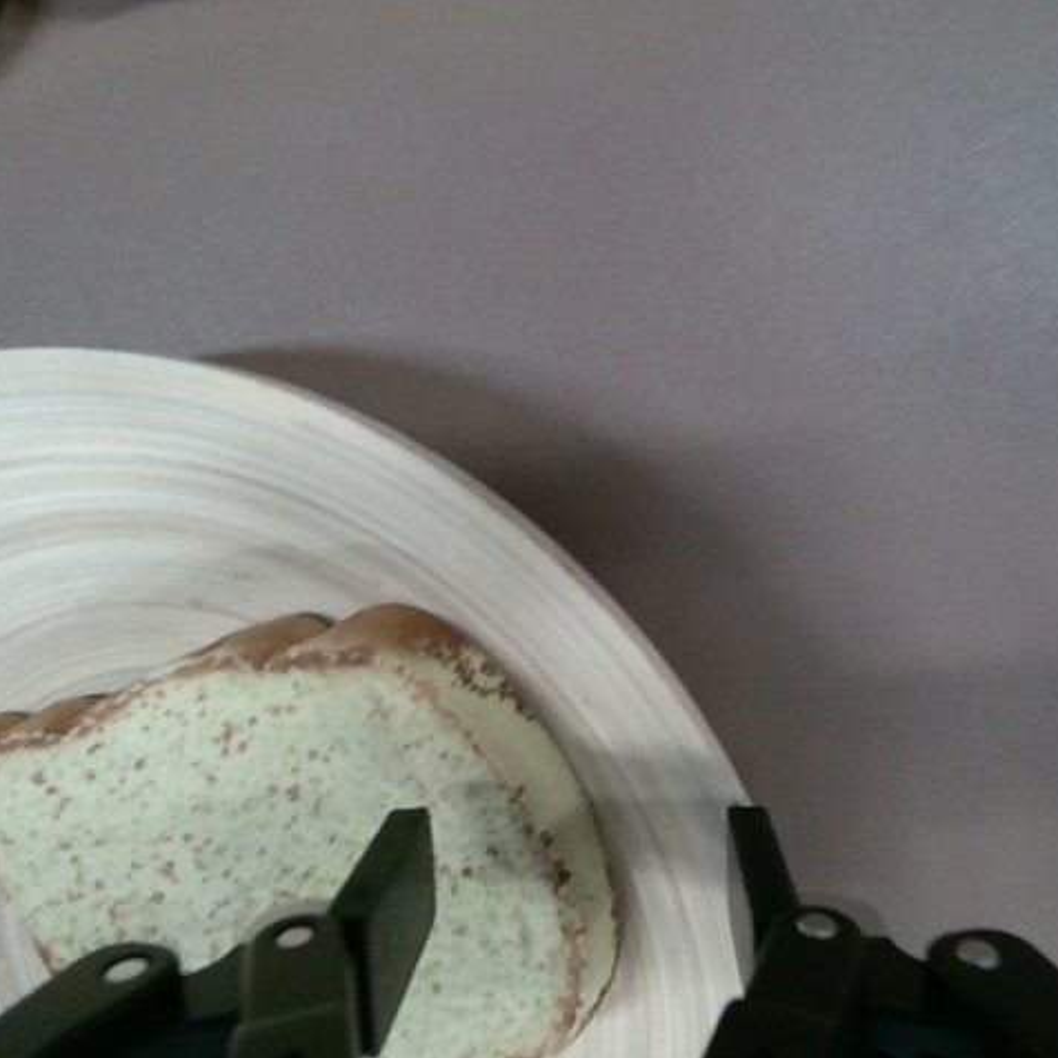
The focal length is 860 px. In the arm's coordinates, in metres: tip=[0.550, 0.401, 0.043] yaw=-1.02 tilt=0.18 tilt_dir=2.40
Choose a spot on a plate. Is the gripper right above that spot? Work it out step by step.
Plate: pixel (127, 507)
Spot straight below the gripper: (585, 831)
Offset right in the picture ≈ -0.099 m
Offset up in the picture ≈ 0.063 m
Picture right, in the arm's axes = (cos(yaw), sin(yaw)) = (cos(-1.02), sin(-1.02)) = (0.523, -0.852)
Picture up, in the arm's axes = (-sin(yaw), cos(yaw)) = (0.852, 0.523)
Move = offset right * picture right + offset up * picture up = -0.099 * (0.523, -0.852) + 0.063 * (0.852, 0.523) = (0.002, 0.117) m
Goal = tip + move = (0.550, 0.401) + (0.002, 0.117) = (0.552, 0.518) m
Distance to move = sqrt(0.002^2 + 0.117^2) = 0.117 m
Lined up (within 0.02 m)? 0.117 >= 0.02, so no
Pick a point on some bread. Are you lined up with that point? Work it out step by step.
Bread: pixel (176, 807)
Spot straight below the gripper: (585, 831)
Offset right in the picture ≈ -0.089 m
Offset up in the picture ≈ -0.001 m
Picture right, in the arm's axes = (cos(yaw), sin(yaw)) = (cos(-1.02), sin(-1.02)) = (0.523, -0.852)
Picture up, in the arm's axes = (-sin(yaw), cos(yaw)) = (0.852, 0.523)
Move = offset right * picture right + offset up * picture up = -0.089 * (0.523, -0.852) + (-0.001) * (0.852, 0.523) = (-0.047, 0.075) m
Goal = tip + move = (0.550, 0.401) + (-0.047, 0.075) = (0.503, 0.476) m
Distance to move = sqrt((-0.047)^2 + 0.075^2) = 0.089 m
Lined up (within 0.02 m)? 0.089 >= 0.02, so no
